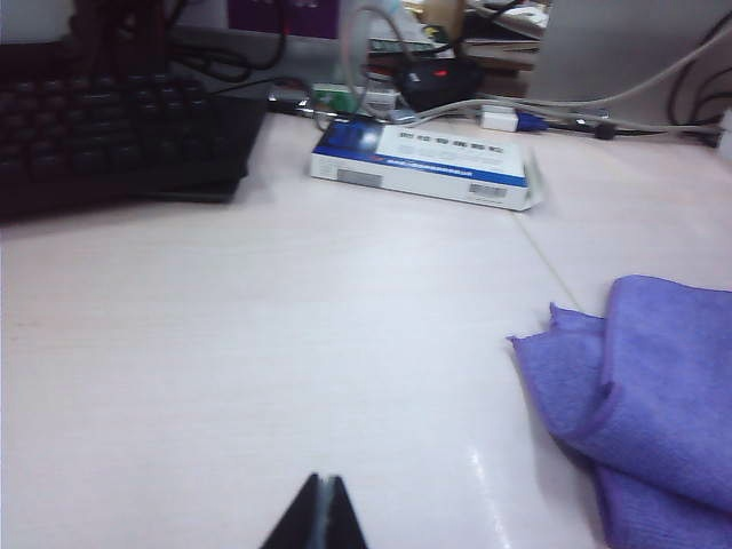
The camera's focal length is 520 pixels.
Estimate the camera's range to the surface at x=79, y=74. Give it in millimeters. 448 millimeters
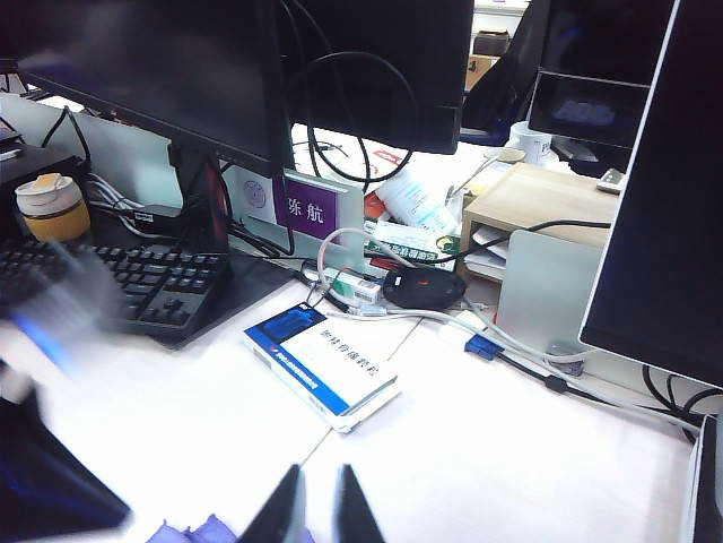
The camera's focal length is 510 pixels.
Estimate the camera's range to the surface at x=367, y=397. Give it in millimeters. 550 millimeters
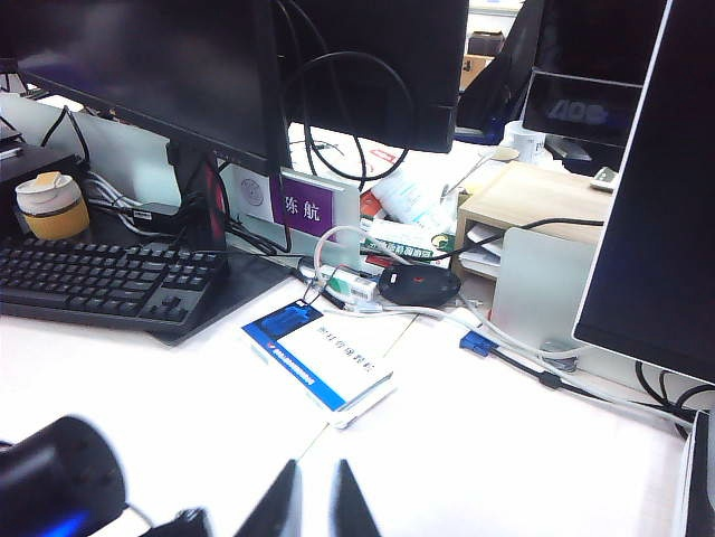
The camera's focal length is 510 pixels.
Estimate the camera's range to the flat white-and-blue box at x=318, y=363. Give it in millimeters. 586 millimeters
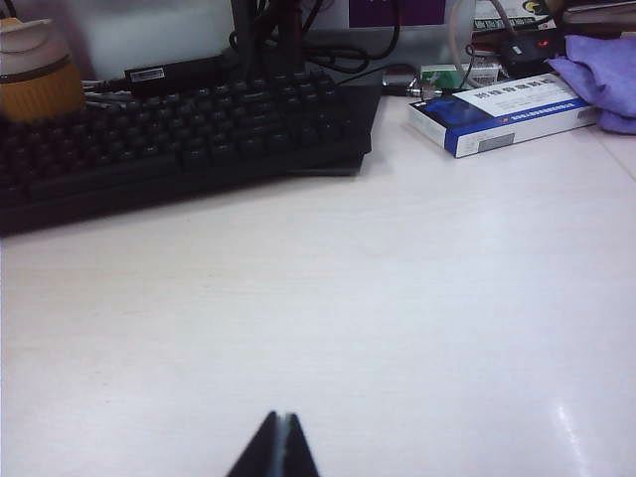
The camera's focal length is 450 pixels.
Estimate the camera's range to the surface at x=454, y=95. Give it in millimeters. 484 millimeters
